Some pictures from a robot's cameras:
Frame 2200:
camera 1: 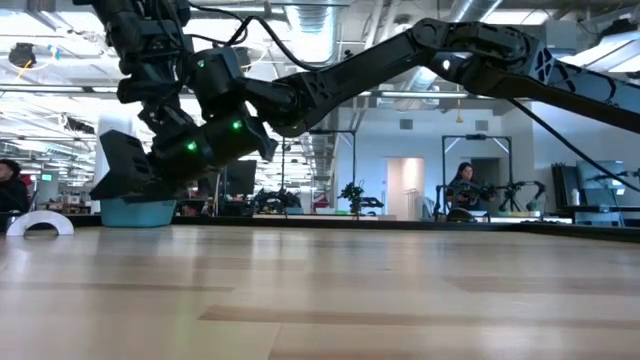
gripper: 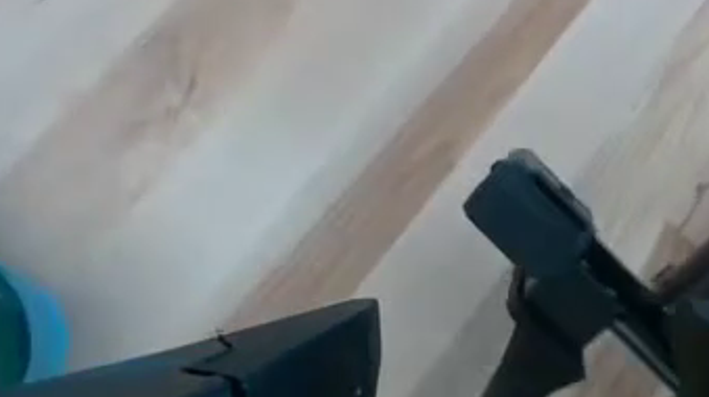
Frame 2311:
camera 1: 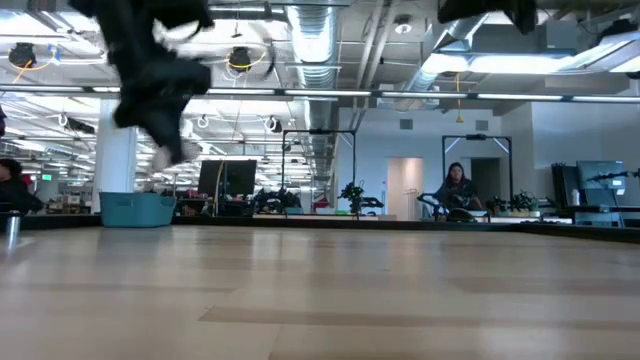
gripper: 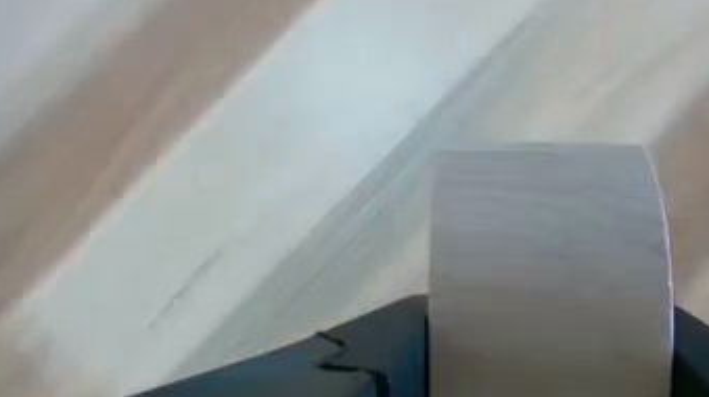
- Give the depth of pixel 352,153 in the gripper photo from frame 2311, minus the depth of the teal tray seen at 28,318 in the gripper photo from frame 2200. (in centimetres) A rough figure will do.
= -6
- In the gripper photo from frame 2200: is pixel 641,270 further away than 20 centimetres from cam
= yes
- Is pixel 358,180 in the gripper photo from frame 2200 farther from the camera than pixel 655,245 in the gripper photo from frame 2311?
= yes
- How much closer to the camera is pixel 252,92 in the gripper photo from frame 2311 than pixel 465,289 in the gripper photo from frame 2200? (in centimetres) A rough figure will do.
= 9
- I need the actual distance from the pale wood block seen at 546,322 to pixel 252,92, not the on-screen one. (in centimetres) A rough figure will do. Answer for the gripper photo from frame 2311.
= 13
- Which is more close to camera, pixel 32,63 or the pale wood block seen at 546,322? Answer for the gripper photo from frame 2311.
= pale wood block seen at 546,322
